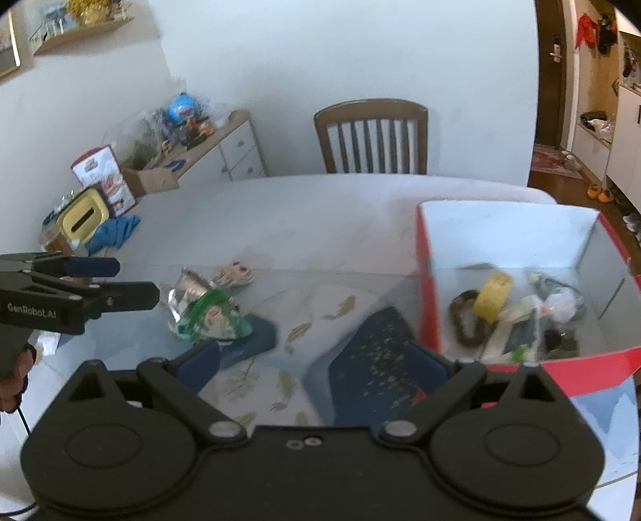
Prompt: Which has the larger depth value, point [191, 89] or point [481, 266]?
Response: point [191, 89]

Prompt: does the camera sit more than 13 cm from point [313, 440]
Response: nope

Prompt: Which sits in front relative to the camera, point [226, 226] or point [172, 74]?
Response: point [226, 226]

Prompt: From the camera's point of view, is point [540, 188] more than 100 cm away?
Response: yep

